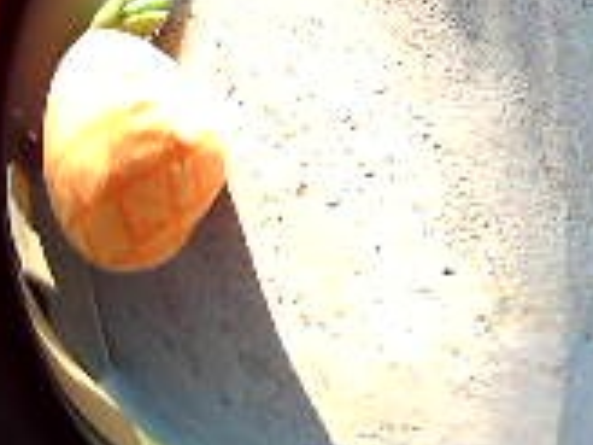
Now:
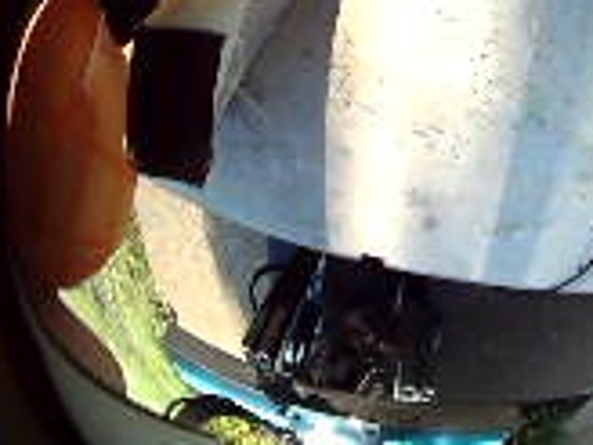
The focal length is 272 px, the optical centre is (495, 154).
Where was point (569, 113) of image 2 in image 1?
out of view
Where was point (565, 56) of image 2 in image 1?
out of view
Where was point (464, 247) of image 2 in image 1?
out of view
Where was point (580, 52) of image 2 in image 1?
out of view
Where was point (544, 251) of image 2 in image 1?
out of view
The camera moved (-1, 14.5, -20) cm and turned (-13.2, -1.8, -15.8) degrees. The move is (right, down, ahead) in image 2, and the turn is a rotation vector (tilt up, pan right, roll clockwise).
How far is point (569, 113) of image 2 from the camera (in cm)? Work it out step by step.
Match in image 1: out of view, so can't triangulate
Depth ≈ 38.5 cm
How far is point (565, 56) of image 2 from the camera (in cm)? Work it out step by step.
Match in image 1: out of view, so can't triangulate
Depth ≈ 35.9 cm
